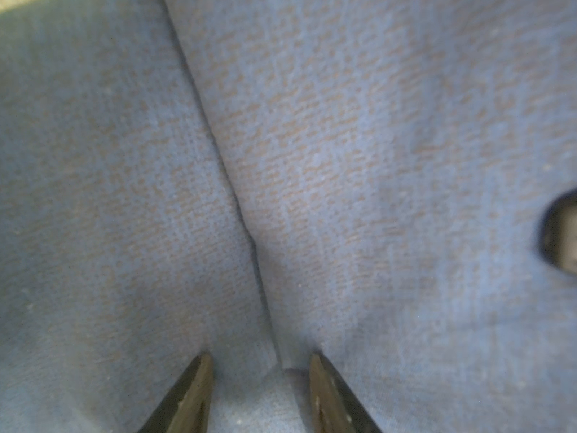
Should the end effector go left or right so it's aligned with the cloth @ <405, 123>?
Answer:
right
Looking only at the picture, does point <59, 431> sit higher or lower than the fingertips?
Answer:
lower
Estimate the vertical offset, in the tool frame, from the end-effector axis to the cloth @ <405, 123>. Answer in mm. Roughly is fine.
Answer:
up 80 mm
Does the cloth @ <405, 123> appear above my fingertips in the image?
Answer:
yes
